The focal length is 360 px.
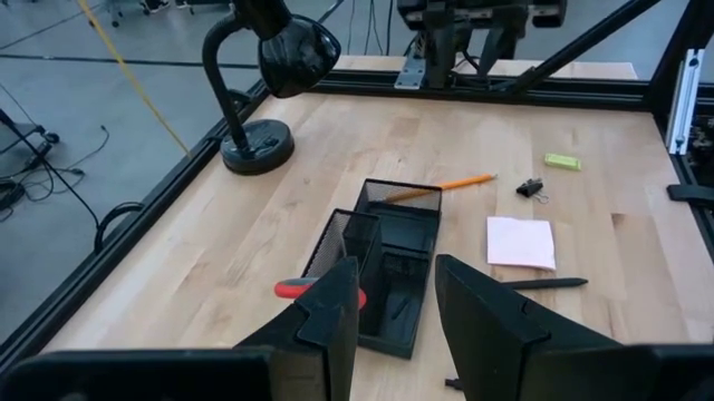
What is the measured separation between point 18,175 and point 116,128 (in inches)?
24.11

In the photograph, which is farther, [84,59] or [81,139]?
[84,59]

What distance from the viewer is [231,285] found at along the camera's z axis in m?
0.451

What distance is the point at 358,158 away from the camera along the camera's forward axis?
60.1 centimetres

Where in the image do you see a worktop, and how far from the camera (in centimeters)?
(625, 277), 39.8 centimeters

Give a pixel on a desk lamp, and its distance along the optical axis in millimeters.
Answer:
(273,67), 510 millimeters

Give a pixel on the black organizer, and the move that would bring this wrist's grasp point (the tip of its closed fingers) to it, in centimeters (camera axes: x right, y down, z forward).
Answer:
(384, 251), offset (1.8, 3.5, 30.8)

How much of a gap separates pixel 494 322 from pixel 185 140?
2547 millimetres

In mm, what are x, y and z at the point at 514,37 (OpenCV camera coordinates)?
(173, -187, 401)

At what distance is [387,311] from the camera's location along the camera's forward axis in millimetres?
403

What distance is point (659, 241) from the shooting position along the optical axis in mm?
425

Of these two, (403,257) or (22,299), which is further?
(22,299)

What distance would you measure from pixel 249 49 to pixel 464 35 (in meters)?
3.259

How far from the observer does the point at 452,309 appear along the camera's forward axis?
0.296ft

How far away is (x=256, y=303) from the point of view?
430 mm

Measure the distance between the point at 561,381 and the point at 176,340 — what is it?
0.448 metres

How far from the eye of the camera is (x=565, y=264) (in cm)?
41.9

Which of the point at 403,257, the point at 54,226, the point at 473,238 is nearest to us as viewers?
the point at 403,257

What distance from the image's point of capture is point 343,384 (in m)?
0.076

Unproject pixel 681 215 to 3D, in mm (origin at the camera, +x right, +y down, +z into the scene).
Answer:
(402, 14, 447)
